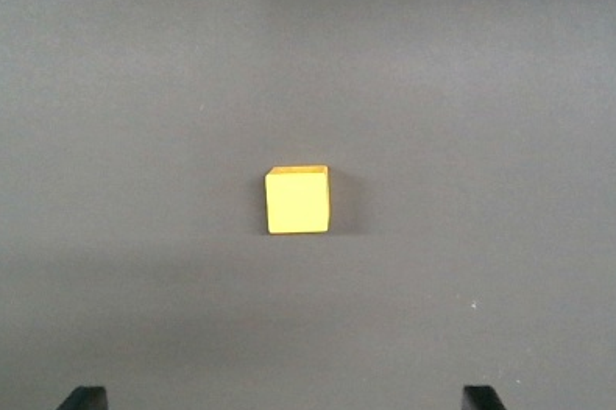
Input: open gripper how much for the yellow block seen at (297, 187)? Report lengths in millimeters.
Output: 51 mm.
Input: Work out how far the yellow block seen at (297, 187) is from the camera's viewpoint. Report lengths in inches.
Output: 19.7 in.
